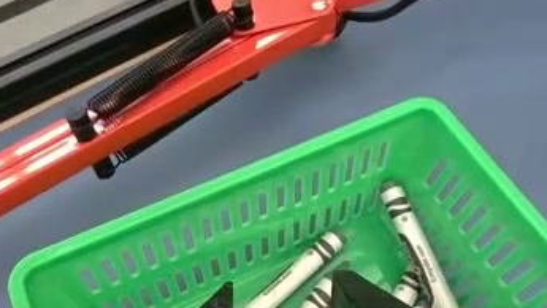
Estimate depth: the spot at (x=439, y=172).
0.187 m.
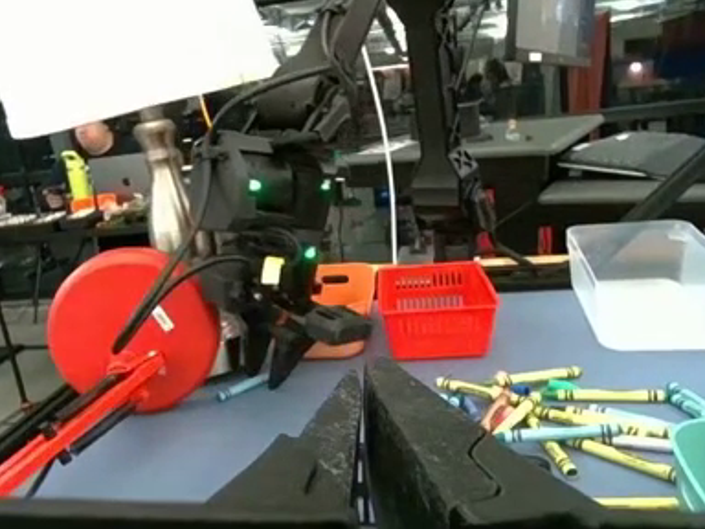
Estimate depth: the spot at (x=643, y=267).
0.713 m.
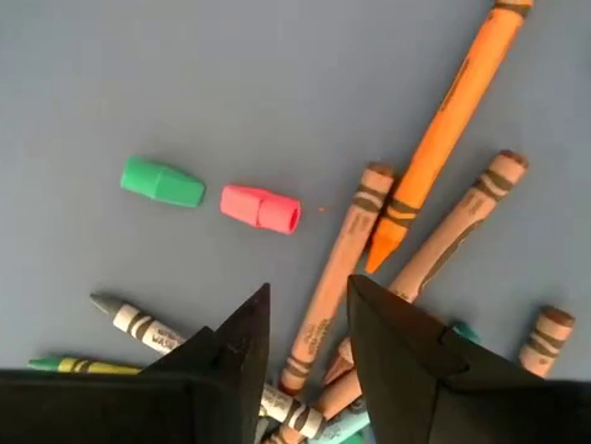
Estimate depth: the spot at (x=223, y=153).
0.124 m.
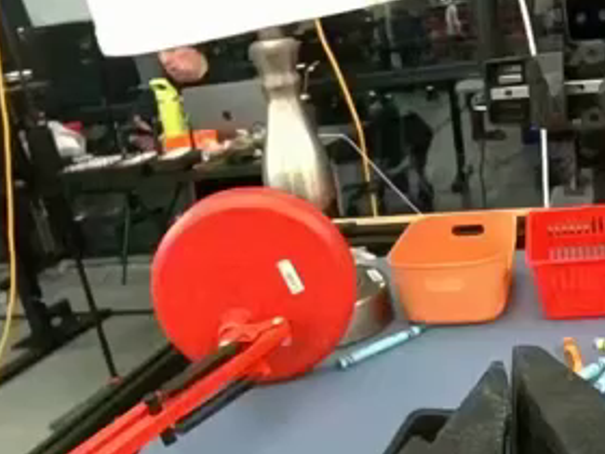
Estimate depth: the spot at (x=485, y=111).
0.588 m.
